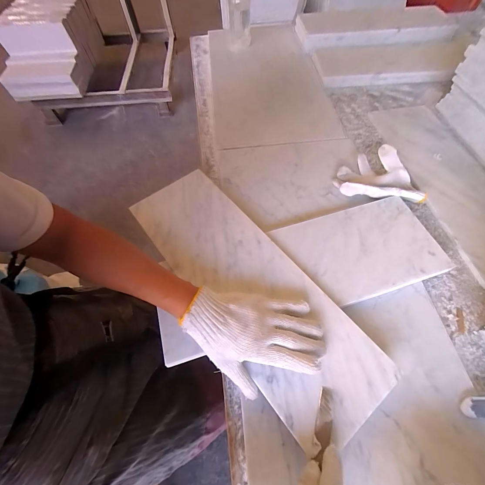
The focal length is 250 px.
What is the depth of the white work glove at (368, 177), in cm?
48.0
